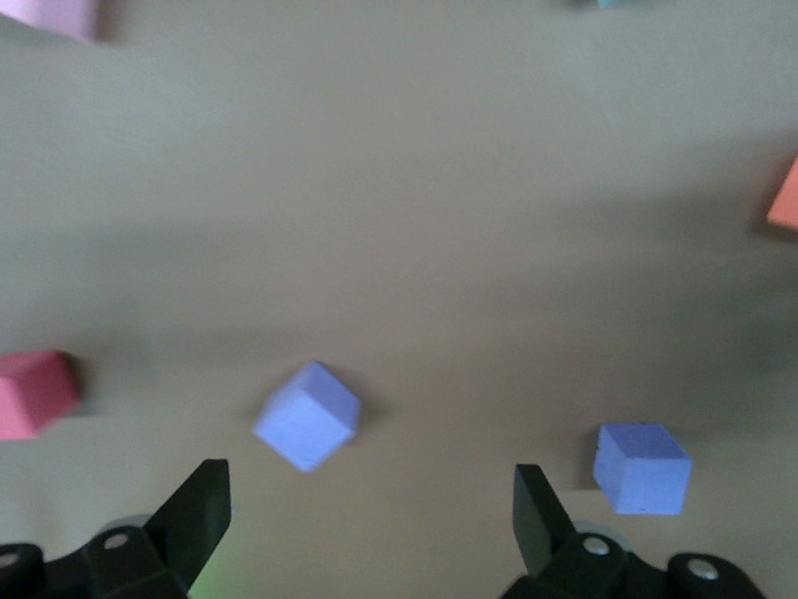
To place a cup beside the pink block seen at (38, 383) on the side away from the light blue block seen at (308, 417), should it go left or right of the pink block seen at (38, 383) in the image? left
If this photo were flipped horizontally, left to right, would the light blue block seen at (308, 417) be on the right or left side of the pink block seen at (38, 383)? left
